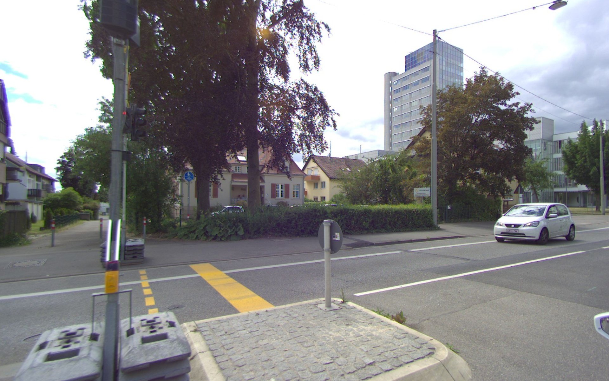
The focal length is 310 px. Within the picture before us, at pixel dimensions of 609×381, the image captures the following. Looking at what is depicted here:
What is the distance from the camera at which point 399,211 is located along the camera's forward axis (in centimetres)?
1542

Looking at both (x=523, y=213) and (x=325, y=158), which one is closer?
(x=523, y=213)

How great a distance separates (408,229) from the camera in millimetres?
15026

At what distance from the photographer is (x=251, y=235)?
12156 mm

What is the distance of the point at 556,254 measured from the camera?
8376 millimetres

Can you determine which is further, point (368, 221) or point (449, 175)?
point (449, 175)

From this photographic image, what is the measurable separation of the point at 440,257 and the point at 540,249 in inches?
138

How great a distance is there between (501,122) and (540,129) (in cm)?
6210

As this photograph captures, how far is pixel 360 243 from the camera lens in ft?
37.1

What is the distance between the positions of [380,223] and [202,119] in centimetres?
977

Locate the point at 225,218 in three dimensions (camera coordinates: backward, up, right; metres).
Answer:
(-12.49, -0.98, -3.25)

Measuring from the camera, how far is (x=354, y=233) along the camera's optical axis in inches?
519

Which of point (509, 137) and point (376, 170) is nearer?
point (509, 137)

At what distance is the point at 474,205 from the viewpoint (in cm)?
2336

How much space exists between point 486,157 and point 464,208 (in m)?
4.09

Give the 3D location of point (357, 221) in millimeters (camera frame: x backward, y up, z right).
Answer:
(-14346, -1262, 2325)

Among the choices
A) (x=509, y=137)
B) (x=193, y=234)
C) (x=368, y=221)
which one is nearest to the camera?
(x=193, y=234)

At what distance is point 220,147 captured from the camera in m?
13.7

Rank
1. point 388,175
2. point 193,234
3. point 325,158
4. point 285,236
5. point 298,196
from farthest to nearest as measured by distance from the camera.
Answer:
point 325,158
point 298,196
point 388,175
point 193,234
point 285,236

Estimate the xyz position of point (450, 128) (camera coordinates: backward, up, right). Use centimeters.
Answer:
(-2091, 414, 963)

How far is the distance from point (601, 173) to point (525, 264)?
42329mm

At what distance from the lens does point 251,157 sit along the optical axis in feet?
62.6

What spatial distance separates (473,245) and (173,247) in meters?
9.66
